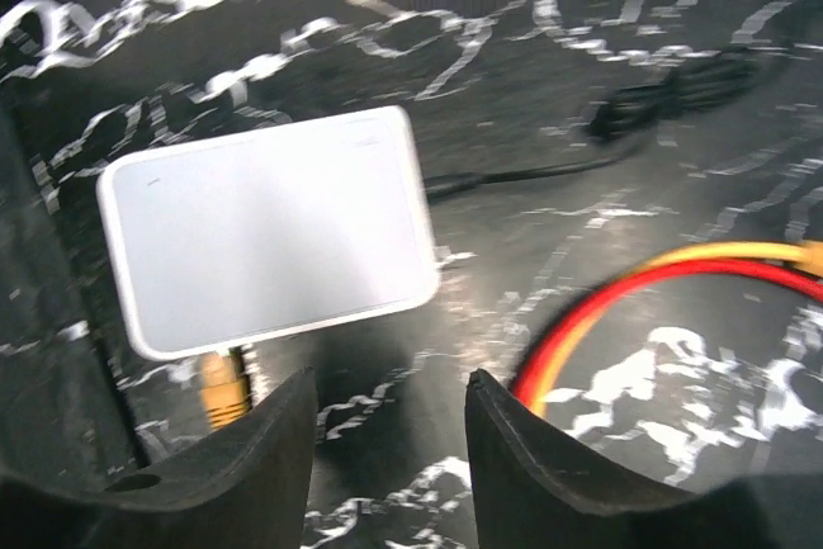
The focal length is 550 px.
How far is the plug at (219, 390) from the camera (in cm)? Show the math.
Actual size ≈ 1.6 cm
Endpoints: (200, 390), (249, 390)
Apparent size = 249 - 200 = 49 px
Distance = focal length * actual size / apparent size = 550 * 1.6 / 49 = 18.0 cm
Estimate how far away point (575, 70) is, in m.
0.216
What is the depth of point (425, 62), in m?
0.211
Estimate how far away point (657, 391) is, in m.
0.218
